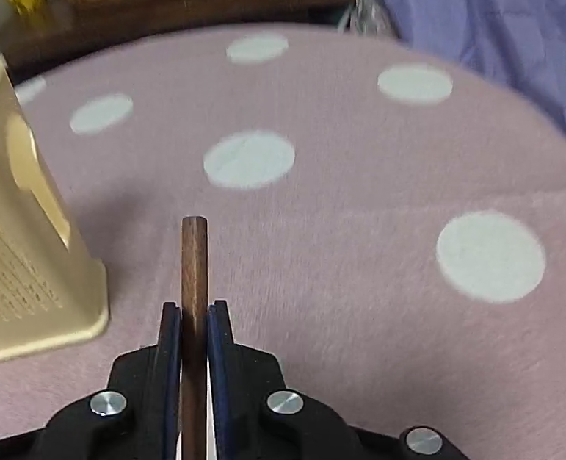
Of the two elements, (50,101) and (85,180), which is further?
(50,101)

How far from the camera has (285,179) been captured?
32.4 cm

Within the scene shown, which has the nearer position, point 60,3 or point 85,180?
point 85,180

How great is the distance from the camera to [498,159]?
1.020 ft

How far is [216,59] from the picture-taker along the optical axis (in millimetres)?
473

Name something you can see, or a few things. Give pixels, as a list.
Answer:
- single brown chopstick (194, 264)

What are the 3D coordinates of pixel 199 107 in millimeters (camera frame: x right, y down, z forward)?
(-77, -115, 408)

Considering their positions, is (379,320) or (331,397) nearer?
(331,397)

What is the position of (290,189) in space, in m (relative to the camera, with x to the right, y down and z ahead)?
(0.005, -0.028, 0.316)

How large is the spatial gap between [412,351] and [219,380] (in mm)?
163

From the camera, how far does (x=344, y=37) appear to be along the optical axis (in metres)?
0.471

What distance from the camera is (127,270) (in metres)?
0.281

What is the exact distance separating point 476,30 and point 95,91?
0.556 metres

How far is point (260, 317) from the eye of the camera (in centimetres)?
24.8

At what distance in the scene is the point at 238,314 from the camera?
0.250 meters

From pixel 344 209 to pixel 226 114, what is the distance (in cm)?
15.9

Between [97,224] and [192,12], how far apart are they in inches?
18.98

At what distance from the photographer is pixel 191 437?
0.112m
